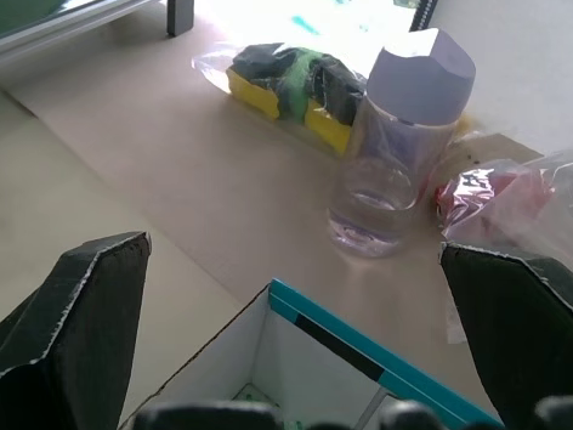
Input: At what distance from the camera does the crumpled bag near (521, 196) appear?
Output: Looks like 308 mm.
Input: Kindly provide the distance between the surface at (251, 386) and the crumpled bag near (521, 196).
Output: Straight line: 207 mm.
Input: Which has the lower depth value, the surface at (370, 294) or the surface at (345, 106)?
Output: Should be the surface at (370, 294).
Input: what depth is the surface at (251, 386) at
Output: Somewhere near 231 mm.
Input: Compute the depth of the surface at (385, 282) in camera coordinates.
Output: Looks like 320 mm.
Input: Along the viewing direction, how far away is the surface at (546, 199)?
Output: I'd say 313 mm.
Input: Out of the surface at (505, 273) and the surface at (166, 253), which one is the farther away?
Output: The surface at (166, 253), it's more distant.
